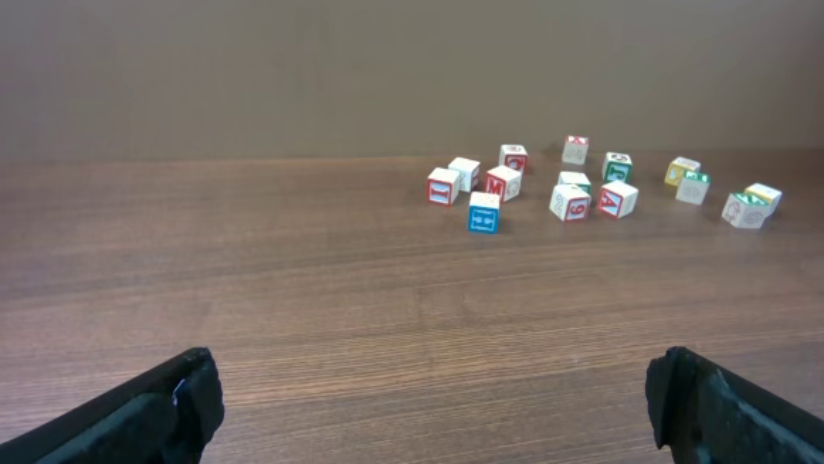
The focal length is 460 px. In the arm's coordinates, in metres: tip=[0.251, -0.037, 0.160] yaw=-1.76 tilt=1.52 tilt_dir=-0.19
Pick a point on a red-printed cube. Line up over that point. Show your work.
Red-printed cube: at (568, 205)
Where the gripper would land: below the image
Offset right in the image ≈ 0.144 m
Offset up in the image ≈ 0.370 m
Image right, in the arm's axes = (cos(yaw), sin(yaw)) = (cos(-1.76), sin(-1.76)) = (-0.188, -0.982)
Image up, in the arm's axes = (-sin(yaw), cos(yaw)) = (0.982, -0.188)
Move = offset right * image right + offset up * image up = 0.144 * (-0.188, -0.982) + 0.370 * (0.982, -0.188) = (0.336, -0.211) m
Goal = tip + move = (0.251, -0.037) + (0.336, -0.211) = (0.587, -0.248) m
Length of the move = sqrt(0.336^2 + (-0.211)^2) = 0.397 m
Lined up before moving (within 0.02 m)? 0.397 >= 0.02, so no
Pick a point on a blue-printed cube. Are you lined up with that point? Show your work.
Blue-printed cube: at (484, 214)
Where the gripper would land: below the image
Offset right in the image ≈ 0.051 m
Offset up in the image ≈ 0.334 m
Image right, in the arm's axes = (cos(yaw), sin(yaw)) = (cos(-1.76), sin(-1.76)) = (-0.188, -0.982)
Image up, in the arm's axes = (-sin(yaw), cos(yaw)) = (0.982, -0.188)
Move = offset right * image right + offset up * image up = 0.051 * (-0.188, -0.982) + 0.334 * (0.982, -0.188) = (0.318, -0.113) m
Goal = tip + move = (0.251, -0.037) + (0.318, -0.113) = (0.569, -0.150) m
Length of the move = sqrt(0.318^2 + (-0.113)^2) = 0.337 m
Lined up (within 0.02 m)? 0.337 >= 0.02, so no
